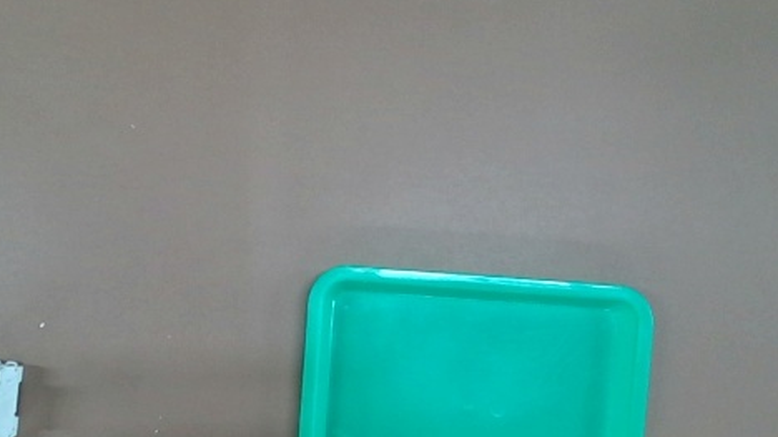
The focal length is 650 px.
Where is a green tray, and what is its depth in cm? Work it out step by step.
Position in the image: (472, 406)
Endpoints: (301, 397), (644, 422)
Span in pixels = sqrt((644 - 301)**2 + (422 - 397)**2) = 344 px
Physical span ~ 33.5 cm
Depth = focal length * physical span / span in pixels = 650 * 33.5 / 344 = 63.3 cm
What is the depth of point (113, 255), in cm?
64.8
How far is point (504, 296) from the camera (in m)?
0.636
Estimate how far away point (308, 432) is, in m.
0.633
